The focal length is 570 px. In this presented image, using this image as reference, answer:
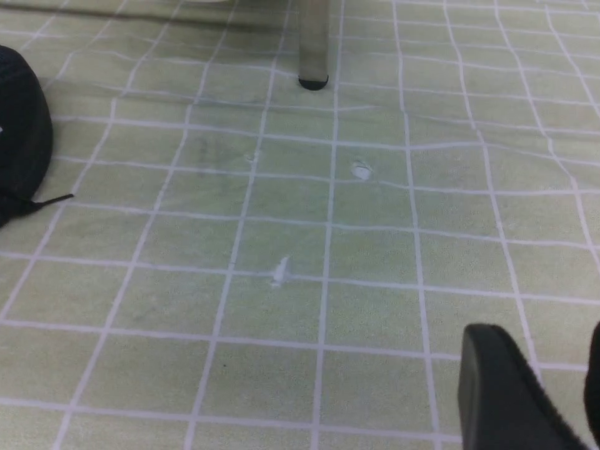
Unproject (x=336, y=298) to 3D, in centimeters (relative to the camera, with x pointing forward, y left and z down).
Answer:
(27.8, -1.8, 3.6)

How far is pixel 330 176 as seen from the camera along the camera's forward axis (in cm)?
34.9

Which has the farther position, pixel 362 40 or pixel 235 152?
pixel 362 40

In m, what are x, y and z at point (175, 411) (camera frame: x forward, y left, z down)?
(0.236, 0.051, 0.077)

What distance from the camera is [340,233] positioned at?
0.312 meters

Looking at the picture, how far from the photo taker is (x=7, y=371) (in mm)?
253

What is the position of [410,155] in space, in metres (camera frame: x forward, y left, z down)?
(0.364, -0.072, -0.045)

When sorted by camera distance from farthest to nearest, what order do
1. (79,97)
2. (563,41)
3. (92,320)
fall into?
(563,41) → (79,97) → (92,320)

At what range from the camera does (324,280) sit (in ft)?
0.941

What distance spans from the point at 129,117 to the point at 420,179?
0.671ft

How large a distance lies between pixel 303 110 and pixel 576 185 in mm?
187

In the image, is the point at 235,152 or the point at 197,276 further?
the point at 235,152

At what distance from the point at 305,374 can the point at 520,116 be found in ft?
0.898

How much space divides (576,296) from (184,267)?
19.7 cm

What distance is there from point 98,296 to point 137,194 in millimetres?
77

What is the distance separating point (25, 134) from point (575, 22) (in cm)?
47.3

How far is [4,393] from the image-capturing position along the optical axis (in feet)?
0.805

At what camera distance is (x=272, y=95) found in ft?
1.386

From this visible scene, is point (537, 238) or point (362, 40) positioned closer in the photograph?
point (537, 238)

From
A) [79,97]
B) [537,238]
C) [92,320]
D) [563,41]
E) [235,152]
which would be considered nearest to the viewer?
[92,320]

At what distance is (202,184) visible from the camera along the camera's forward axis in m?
0.344

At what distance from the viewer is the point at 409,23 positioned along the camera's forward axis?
1.719ft

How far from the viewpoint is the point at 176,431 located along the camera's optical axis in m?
0.229
